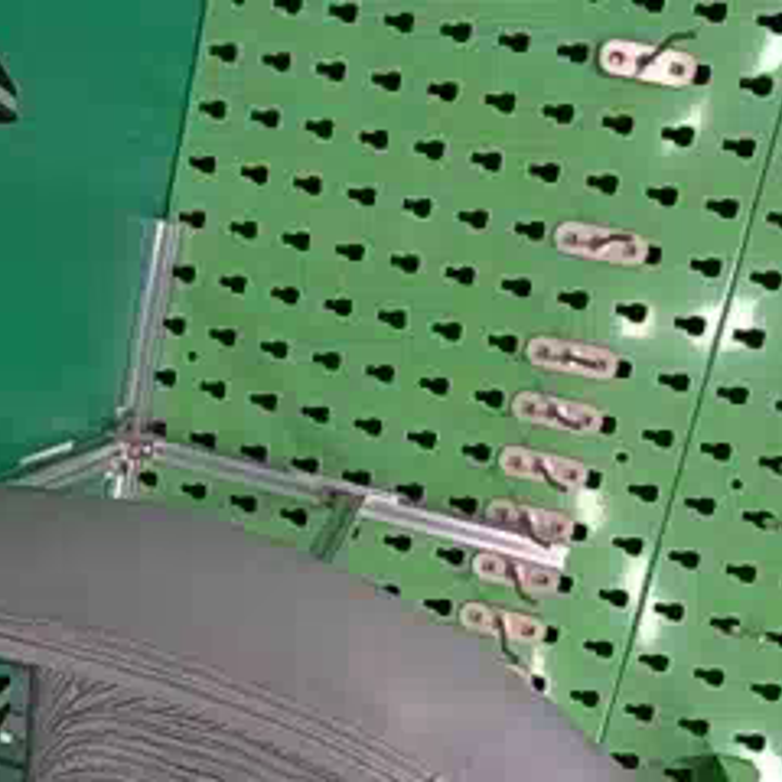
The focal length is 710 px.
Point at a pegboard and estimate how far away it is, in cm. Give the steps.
Position in the image: (415, 128)
Endpoints: (197, 229), (703, 371)
Apparent size = √((703 - 197)² + (371 - 229)²) = 526 px
True size ≈ 45.7 cm
Depth = focal length × true size / apparent size = 710 × 45.7 / 526 = 61.7 cm
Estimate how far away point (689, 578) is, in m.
0.613
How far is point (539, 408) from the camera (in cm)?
61.3
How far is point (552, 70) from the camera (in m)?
0.582
